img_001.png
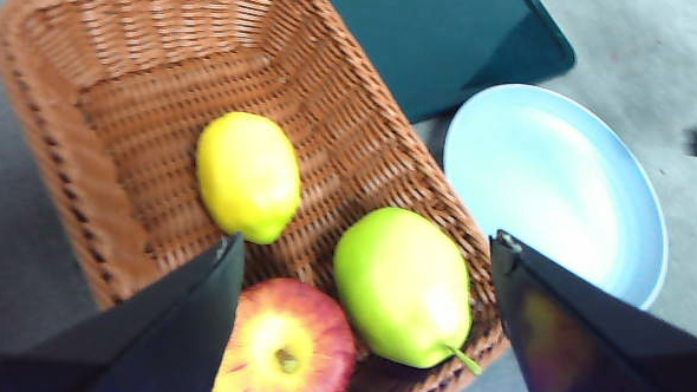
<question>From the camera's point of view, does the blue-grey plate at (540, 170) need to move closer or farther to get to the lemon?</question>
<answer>closer</answer>
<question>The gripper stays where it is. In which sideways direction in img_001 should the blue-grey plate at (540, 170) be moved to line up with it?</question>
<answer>left</answer>
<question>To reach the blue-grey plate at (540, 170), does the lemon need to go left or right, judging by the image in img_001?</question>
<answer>right</answer>
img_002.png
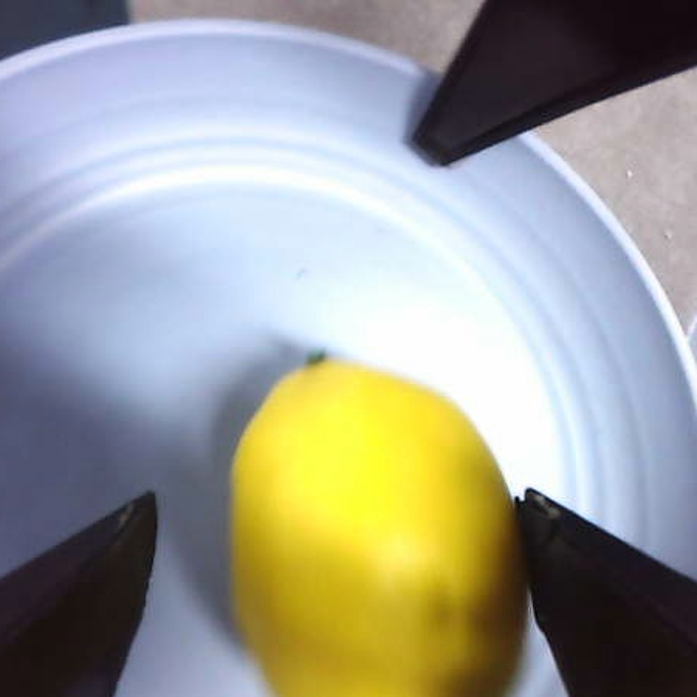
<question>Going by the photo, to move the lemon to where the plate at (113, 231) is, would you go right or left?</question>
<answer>left</answer>
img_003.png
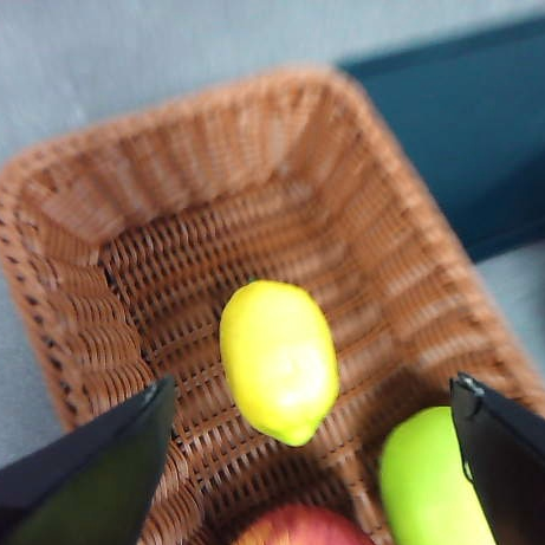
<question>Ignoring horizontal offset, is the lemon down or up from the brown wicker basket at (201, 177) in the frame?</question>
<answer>down</answer>
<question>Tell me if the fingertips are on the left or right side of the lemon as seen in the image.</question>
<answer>right</answer>
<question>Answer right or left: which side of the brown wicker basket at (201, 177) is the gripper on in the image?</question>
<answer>right</answer>
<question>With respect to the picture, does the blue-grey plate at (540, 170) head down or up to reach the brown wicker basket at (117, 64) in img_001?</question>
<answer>up</answer>
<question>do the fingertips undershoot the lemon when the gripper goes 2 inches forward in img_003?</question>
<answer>yes</answer>
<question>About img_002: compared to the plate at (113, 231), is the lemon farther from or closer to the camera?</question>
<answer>closer</answer>
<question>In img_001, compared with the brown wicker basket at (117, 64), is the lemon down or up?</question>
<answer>down</answer>
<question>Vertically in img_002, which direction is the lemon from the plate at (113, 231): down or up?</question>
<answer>down</answer>
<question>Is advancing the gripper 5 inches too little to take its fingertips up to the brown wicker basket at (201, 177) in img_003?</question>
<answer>yes</answer>
